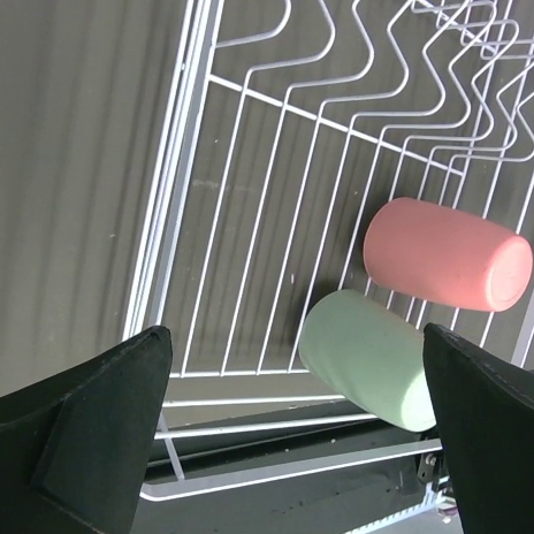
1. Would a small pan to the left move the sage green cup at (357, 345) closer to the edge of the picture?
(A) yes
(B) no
A
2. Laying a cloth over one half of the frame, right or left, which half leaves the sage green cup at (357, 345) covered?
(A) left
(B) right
B
